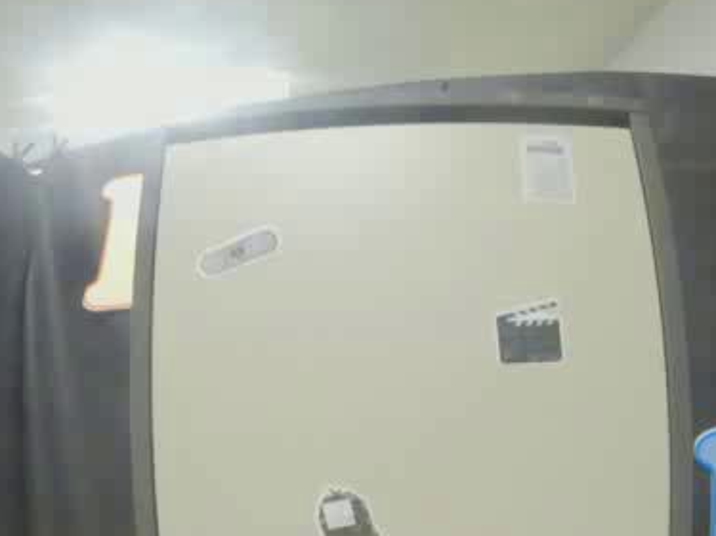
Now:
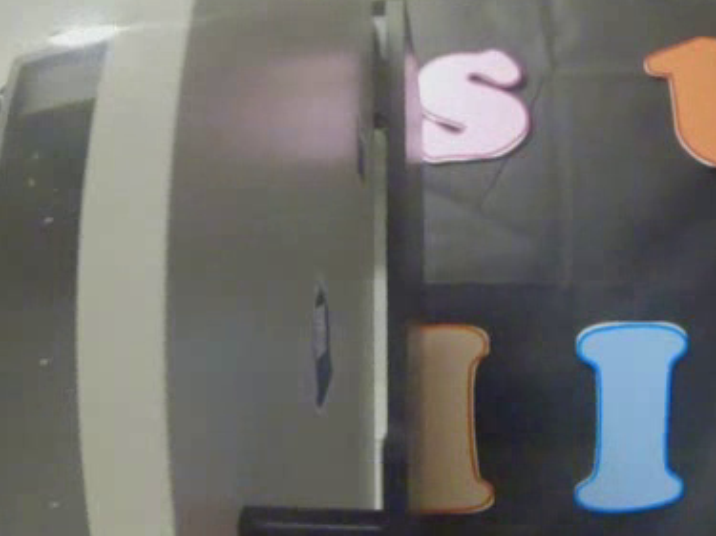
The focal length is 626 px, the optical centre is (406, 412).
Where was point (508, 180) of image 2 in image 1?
hidden
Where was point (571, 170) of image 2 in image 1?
[678, 273]
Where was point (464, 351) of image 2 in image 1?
hidden
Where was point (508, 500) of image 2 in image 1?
out of view
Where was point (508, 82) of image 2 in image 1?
hidden
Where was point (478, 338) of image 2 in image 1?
hidden
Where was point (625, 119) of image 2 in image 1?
out of view
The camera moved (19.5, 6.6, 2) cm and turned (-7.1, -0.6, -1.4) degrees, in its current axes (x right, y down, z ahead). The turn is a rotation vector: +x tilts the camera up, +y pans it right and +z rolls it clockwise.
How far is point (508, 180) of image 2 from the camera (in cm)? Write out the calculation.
In image 1: hidden, so can't triangulate
Depth ≈ 84.3 cm
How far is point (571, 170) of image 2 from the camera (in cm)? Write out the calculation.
In image 1: (678, 273)
Lens distortion: too large to triangulate
Depth ≈ 82.3 cm
